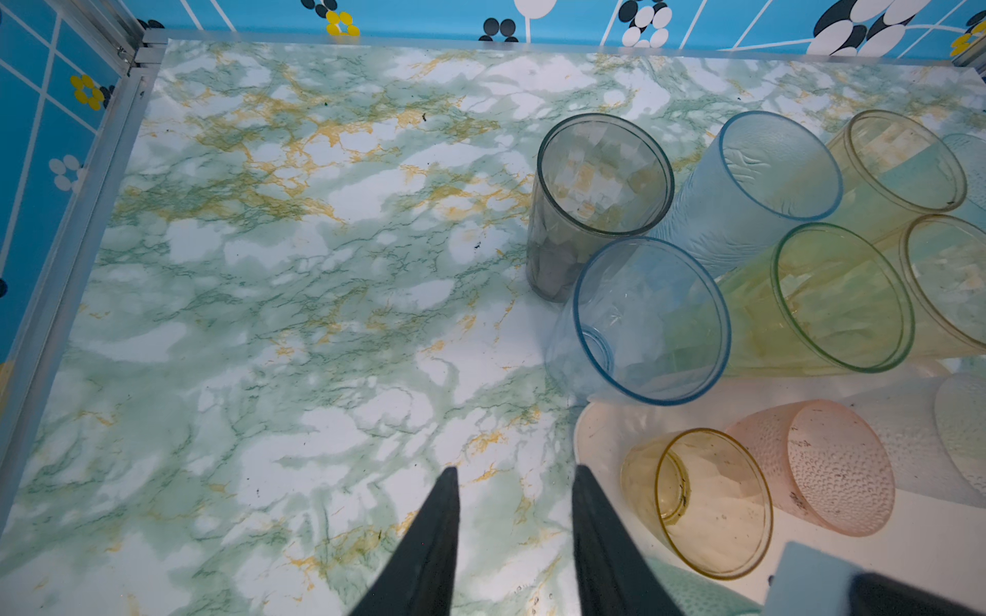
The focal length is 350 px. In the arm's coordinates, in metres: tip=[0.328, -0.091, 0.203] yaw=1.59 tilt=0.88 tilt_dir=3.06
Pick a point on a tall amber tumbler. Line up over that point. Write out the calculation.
Tall amber tumbler: pixel (898, 165)
Spot straight below the gripper: (481, 460)
Error right in the picture ≈ 0.307 m
Error up in the picture ≈ 0.190 m
Picture right, in the arm's axes = (cos(yaw), sin(yaw)) = (cos(1.59), sin(1.59)) = (-0.019, 1.000)
Picture up, in the arm's axes = (-sin(yaw), cos(yaw)) = (-1.000, -0.019)
Move = error right × picture right + error up × picture up = 0.307 × (-0.019, 1.000) + 0.190 × (-1.000, -0.019) = (-0.196, 0.303) m
Target = tip + move = (0.328, -0.091) + (-0.196, 0.303) = (0.132, 0.212) m
Distance to move = √((-0.196)² + 0.303²) = 0.361 m
Already lined up (within 0.02 m)? 0.361 ≥ 0.02, so no
